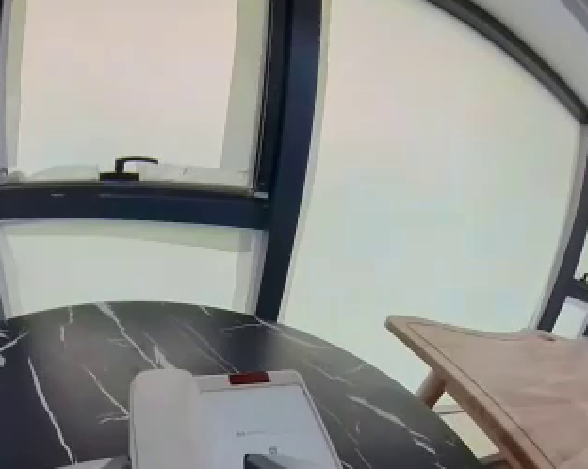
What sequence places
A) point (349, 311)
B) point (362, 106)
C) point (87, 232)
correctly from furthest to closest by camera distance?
point (349, 311), point (362, 106), point (87, 232)

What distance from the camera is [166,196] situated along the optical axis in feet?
2.443

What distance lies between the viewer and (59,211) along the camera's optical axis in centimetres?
63.8

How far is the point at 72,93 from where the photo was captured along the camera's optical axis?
655 millimetres

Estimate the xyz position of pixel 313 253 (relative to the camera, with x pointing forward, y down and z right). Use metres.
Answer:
(0.966, 0.060, 0.065)

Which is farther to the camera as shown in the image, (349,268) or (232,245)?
(349,268)

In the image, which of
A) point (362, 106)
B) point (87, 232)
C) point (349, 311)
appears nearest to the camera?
point (87, 232)

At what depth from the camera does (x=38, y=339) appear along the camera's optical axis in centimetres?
28.5

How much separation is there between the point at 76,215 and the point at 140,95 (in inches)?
15.48

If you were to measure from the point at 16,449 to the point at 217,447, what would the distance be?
20.0 centimetres

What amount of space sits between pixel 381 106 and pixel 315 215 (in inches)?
16.20

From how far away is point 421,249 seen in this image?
3.612 ft

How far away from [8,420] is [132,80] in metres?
0.870

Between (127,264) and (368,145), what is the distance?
84.2 cm

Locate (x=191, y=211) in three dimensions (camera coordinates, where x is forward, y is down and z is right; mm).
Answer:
(773, -72, -278)

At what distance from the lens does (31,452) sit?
12.6 cm

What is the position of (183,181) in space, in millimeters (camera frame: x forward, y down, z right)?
(809, -166, -309)

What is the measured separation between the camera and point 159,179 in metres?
0.781

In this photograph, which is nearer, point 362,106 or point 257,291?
point 257,291

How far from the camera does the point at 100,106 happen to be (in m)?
0.692

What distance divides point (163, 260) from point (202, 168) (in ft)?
0.999

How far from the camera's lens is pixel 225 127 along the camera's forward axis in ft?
2.720

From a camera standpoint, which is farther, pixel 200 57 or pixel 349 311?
pixel 349 311
